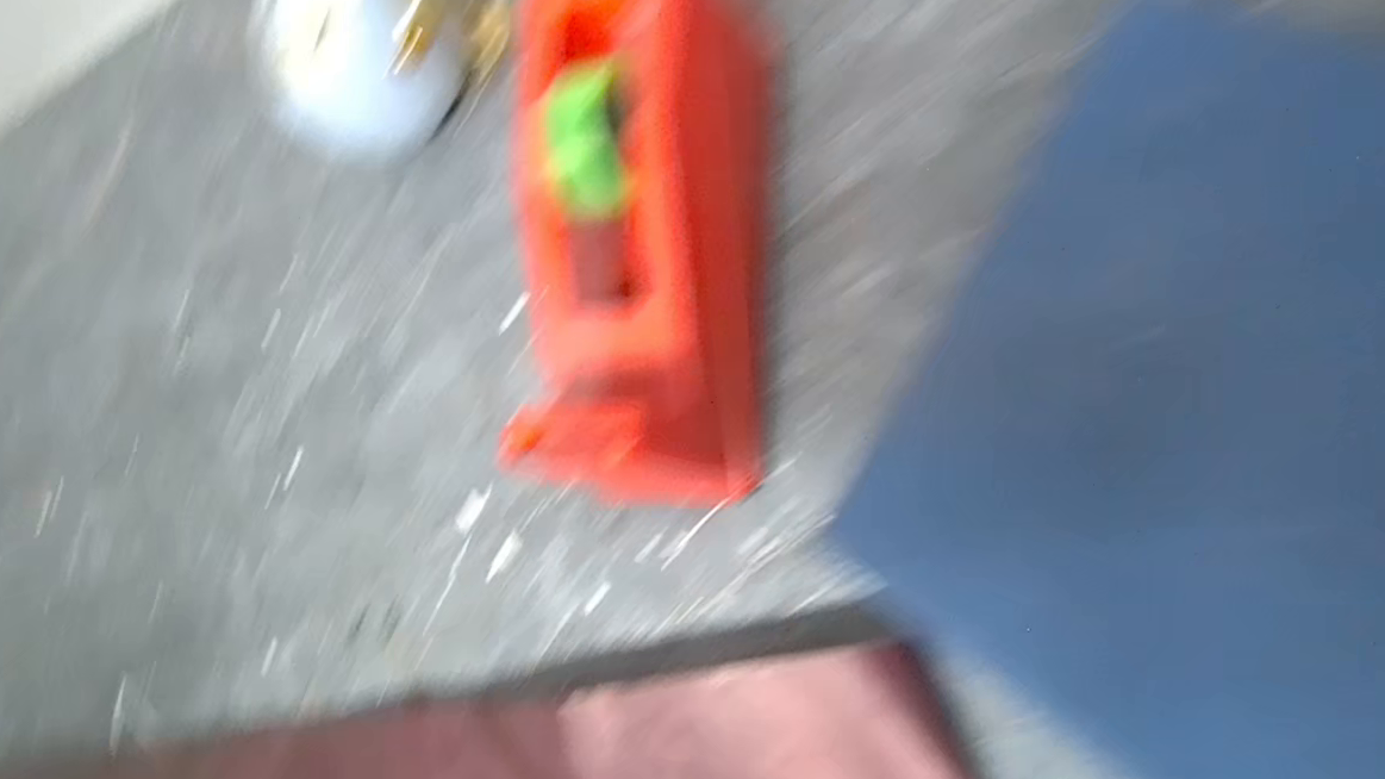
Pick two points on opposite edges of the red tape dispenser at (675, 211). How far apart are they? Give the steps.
True size ~ 7.5 cm
Edge pixels: (518, 209), (762, 213)
Size in pixels = sqrt((762 - 518)**2 + (213 - 209)**2) = 244 px
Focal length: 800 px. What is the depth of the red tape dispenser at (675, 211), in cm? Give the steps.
Depth = focal length * true size / size in pixels = 800 * 7.5 / 244 = 24.6 cm
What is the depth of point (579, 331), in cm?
24.2
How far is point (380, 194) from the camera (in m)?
0.370
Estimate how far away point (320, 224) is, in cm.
38.5
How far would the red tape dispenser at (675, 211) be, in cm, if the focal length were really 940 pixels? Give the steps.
Depth = focal length * true size / size in pixels = 940 * 7.5 / 244 = 28.9 cm
